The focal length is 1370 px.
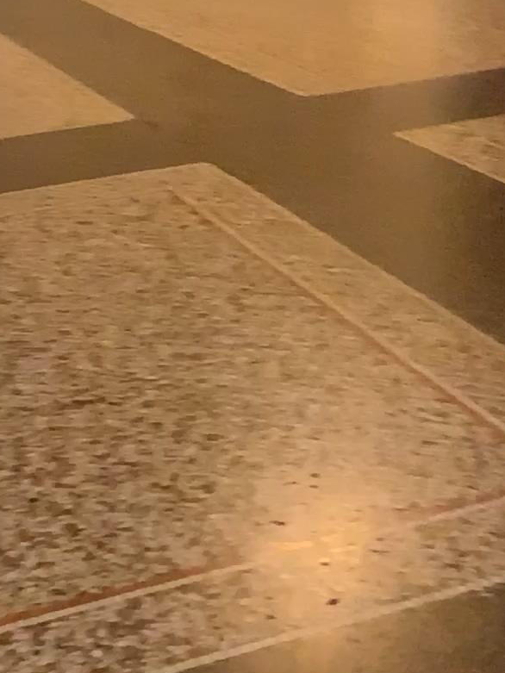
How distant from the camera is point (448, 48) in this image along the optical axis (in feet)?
15.6

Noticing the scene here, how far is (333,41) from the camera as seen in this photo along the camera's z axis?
4860 millimetres

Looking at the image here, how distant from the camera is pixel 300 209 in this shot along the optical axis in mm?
3231

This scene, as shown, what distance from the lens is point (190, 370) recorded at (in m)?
2.44

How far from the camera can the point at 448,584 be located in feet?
6.02

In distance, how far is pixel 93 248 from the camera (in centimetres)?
302

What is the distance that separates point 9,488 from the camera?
2072 mm

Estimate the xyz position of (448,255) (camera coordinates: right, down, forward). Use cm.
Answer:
(41, -17, 294)

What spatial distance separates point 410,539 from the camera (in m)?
1.94

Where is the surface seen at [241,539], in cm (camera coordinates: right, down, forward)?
(-2, 29, 195)

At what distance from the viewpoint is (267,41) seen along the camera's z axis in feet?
15.9
